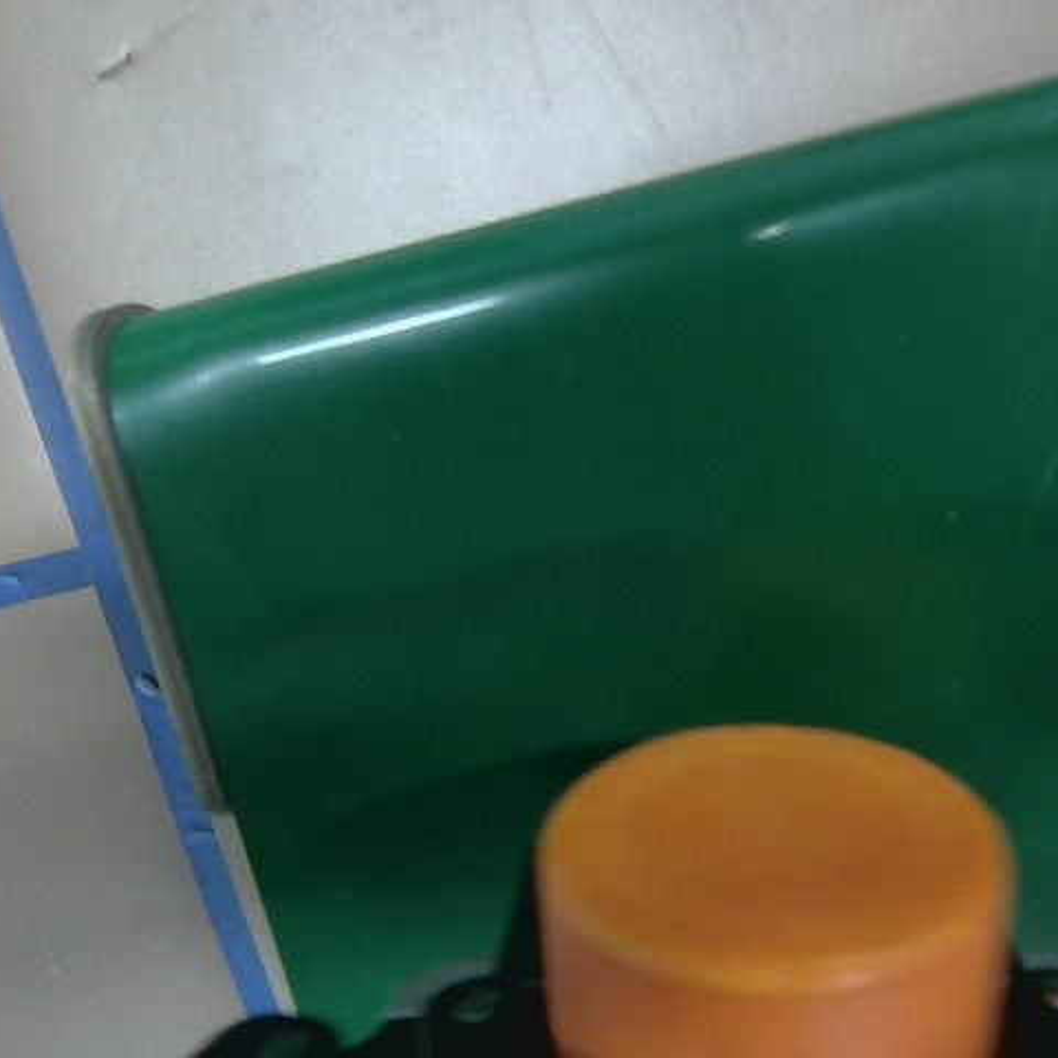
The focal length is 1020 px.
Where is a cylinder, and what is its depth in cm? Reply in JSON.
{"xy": [763, 891], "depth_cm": 12.1}
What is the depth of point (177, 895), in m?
0.262
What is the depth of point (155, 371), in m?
0.151
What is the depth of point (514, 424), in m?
0.143
